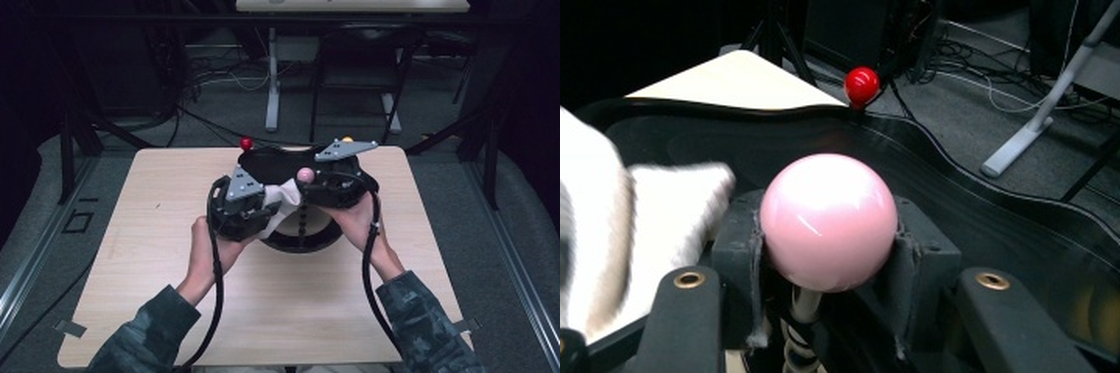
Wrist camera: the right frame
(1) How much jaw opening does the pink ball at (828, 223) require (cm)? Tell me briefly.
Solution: The true width of the pink ball at (828, 223) is 3.1 cm.
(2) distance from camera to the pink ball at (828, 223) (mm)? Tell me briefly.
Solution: The depth of the pink ball at (828, 223) is 75 mm.
